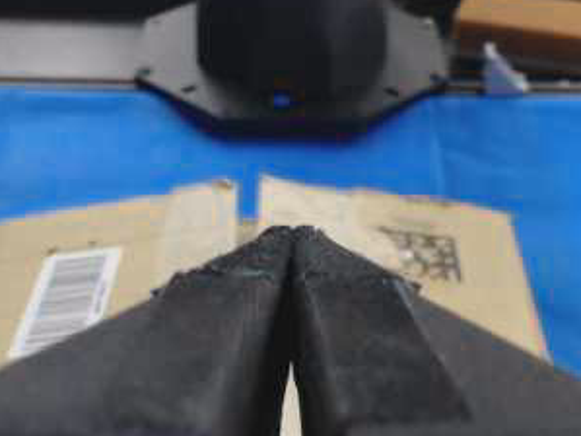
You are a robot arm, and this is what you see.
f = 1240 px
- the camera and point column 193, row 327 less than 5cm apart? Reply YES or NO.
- NO.
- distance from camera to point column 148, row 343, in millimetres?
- Around 96mm.
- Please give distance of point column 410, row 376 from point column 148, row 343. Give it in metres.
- Around 0.021m.
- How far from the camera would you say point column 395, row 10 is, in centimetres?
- Around 88.1cm.
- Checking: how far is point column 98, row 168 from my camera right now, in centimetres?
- Around 75.4cm.
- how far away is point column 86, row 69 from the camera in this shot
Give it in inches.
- Around 35.3in.
